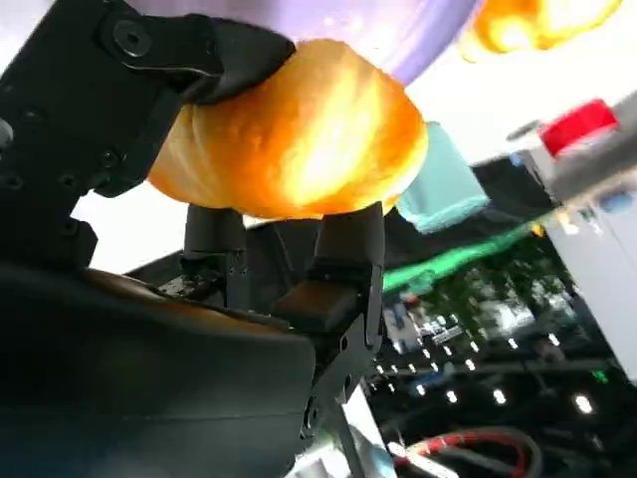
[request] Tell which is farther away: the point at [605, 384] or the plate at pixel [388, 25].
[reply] The point at [605, 384]
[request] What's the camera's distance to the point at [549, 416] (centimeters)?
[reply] 390.5 cm
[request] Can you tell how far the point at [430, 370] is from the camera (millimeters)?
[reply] 4554 mm
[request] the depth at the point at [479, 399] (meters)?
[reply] 4.306 m
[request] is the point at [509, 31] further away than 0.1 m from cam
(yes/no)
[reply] Yes
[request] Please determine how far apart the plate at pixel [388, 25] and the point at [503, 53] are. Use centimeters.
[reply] 8.9 cm
